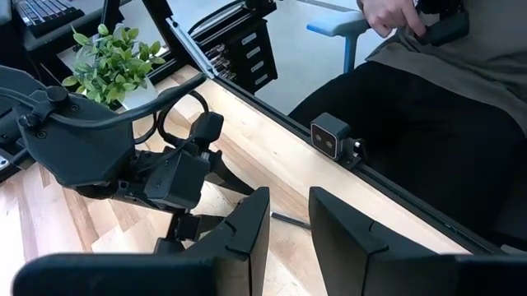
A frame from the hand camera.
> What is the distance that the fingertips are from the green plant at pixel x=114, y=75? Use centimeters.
43.8 centimeters
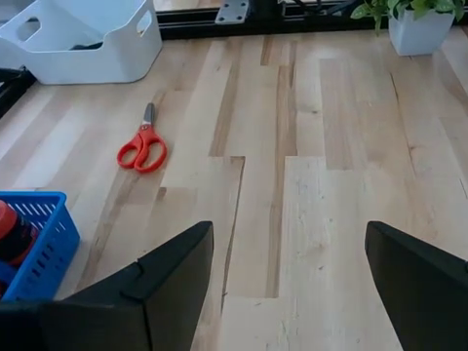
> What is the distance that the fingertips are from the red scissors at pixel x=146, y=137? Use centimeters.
31.5 centimeters
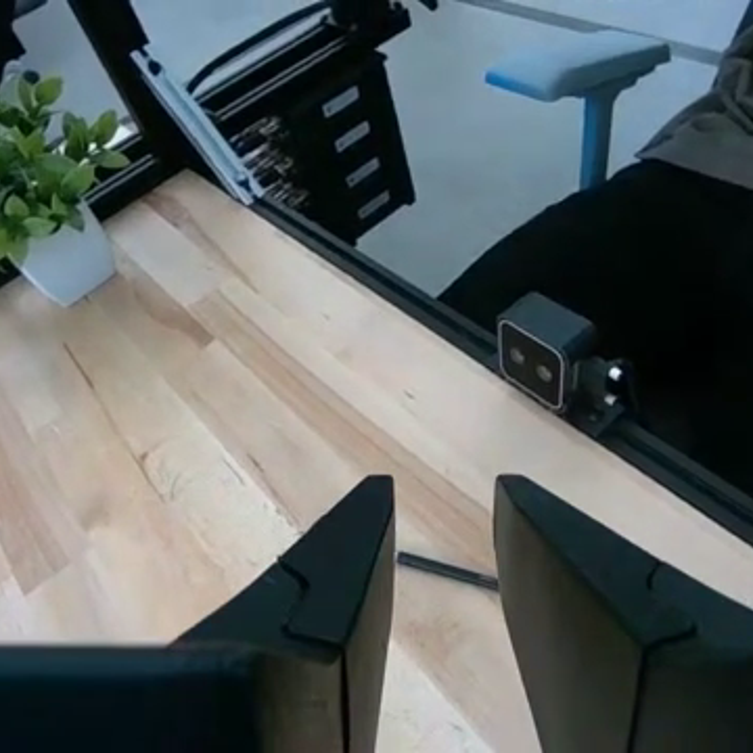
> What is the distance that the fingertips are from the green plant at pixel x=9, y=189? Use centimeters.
43.9 centimeters
